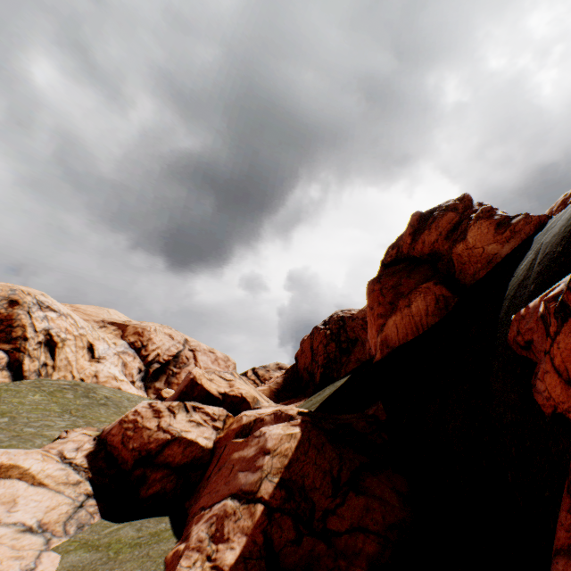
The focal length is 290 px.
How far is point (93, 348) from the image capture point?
4619 cm

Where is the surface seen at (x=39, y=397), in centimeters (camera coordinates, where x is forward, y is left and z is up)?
(2639, 2272, -1035)

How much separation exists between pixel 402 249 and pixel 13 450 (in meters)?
24.2

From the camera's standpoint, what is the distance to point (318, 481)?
9.03 m

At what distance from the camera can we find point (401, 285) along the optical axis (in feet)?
65.8

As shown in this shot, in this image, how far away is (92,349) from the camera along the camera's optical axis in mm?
46031

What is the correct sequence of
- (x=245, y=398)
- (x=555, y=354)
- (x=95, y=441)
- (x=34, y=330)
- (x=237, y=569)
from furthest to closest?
(x=34, y=330) → (x=245, y=398) → (x=95, y=441) → (x=237, y=569) → (x=555, y=354)

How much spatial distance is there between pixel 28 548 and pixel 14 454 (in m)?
4.41

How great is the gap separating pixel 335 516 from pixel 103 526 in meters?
9.24

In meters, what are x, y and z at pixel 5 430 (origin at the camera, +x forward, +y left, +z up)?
(17.89, 17.53, -9.09)

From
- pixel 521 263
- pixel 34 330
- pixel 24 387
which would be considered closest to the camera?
pixel 521 263

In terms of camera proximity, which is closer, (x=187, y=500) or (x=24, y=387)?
(x=187, y=500)

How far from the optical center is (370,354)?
100 ft

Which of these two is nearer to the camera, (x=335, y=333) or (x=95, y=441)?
(x=95, y=441)

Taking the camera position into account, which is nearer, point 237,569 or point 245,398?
point 237,569

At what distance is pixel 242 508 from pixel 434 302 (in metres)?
14.7

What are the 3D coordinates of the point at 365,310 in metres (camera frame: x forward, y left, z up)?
(37.97, -10.62, -3.26)

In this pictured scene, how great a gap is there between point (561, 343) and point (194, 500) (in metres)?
13.5

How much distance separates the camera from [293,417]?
12.6m

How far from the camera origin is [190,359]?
6328 cm

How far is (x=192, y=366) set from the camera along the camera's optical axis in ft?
206

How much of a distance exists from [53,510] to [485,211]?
23489 millimetres

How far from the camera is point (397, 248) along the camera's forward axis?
21484mm
